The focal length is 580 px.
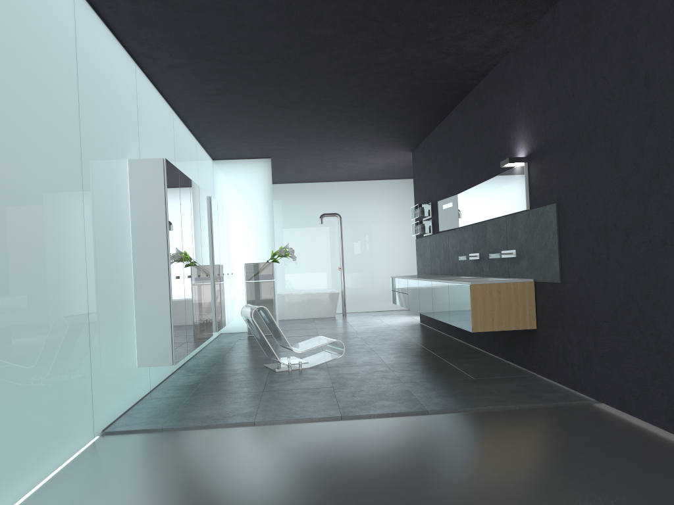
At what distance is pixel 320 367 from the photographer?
777cm

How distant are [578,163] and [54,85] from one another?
4.48 metres

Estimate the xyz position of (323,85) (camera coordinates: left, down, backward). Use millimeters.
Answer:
(183, -2431, -7898)

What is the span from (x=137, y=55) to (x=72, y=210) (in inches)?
106

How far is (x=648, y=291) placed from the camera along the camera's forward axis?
14.5ft

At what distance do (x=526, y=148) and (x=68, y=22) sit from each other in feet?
15.5

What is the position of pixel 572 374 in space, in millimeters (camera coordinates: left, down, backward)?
(-2307, 1069, -5705)

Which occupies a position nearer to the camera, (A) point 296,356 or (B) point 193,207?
(B) point 193,207

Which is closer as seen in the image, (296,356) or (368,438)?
(368,438)

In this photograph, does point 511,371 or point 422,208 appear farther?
point 422,208

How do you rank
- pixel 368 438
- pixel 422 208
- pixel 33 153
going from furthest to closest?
pixel 422 208, pixel 368 438, pixel 33 153

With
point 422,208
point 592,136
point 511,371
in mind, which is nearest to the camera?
point 592,136

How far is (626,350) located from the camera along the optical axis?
473 centimetres

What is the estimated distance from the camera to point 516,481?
3505 mm

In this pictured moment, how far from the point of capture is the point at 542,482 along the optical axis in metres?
3.47

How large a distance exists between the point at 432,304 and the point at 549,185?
283 cm

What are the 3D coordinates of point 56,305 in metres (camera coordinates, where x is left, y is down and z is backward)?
(2.03, 0.29, -4.22)

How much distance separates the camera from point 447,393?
231 inches

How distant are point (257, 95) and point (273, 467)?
5.71 m

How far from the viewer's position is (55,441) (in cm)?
410

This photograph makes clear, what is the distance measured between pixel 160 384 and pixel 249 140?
545cm

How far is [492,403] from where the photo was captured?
17.6 ft

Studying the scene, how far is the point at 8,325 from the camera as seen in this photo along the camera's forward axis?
3520mm
